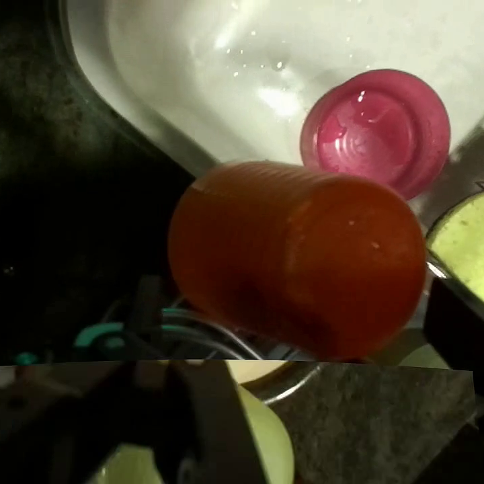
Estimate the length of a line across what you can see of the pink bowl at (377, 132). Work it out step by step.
True size ≈ 12.7 cm
Edges: (314, 105), (448, 150)
Apparent size = √((448 - 314)² + (150 - 105)²) = 141 px
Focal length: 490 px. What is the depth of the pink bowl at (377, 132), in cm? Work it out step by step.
Distance from the camera = focal length × true size / apparent size = 490 × 12.7 / 141 = 44.1 cm
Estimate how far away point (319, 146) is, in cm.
46.9
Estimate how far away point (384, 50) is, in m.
0.47
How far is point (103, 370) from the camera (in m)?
0.11
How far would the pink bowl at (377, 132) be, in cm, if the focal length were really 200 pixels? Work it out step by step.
Distance from the camera = focal length × true size / apparent size = 200 × 12.7 / 141 = 18.0 cm
